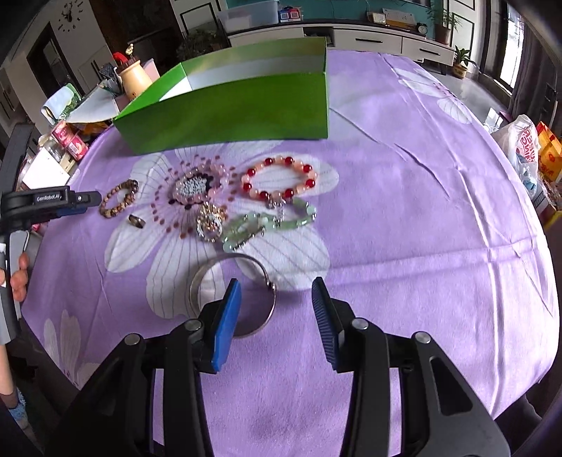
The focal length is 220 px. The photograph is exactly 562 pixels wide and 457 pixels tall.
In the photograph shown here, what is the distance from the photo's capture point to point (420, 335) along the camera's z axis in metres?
0.06

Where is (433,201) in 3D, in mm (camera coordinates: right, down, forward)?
(133, -23, 148)

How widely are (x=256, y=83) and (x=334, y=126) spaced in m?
0.10

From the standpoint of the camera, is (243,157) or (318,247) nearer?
(318,247)

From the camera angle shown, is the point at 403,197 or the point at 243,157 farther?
the point at 243,157

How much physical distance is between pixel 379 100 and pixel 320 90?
14.3 centimetres

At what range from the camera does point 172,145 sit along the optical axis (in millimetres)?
239

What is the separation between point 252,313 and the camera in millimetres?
133

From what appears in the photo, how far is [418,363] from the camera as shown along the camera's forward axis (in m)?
0.05

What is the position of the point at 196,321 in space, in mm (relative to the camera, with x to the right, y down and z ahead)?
(-33, 38, 78)

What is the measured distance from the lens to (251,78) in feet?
0.50

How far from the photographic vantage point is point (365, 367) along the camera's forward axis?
53mm

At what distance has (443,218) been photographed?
0.14 metres

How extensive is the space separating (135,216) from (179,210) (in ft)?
0.20

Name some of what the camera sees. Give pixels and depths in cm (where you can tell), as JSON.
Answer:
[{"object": "desk", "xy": [422, 229], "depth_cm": 13.9}, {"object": "metal bangle", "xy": [273, 299]}]

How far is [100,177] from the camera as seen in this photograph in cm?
26.4

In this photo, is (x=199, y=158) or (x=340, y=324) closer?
(x=340, y=324)

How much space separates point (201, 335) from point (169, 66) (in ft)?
12.71
